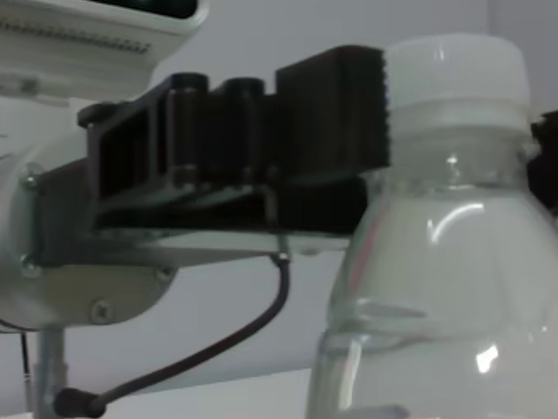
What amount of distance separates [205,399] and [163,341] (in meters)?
0.059

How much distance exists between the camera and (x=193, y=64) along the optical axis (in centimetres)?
75.7

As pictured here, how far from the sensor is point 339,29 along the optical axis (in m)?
0.787

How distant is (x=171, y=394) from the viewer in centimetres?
77.7

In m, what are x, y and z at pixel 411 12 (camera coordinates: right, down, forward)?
(0.104, -0.155, 0.802)

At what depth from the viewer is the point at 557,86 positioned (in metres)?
0.761

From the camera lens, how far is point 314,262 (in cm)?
81.3

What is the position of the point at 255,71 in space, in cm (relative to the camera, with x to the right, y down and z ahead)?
(-1.8, -10.6, 77.4)

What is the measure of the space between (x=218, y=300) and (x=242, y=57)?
0.624 ft

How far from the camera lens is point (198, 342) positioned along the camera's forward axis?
0.797 meters

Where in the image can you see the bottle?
(485, 356)

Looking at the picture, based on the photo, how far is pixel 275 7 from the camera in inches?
30.30

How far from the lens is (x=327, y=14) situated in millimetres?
783
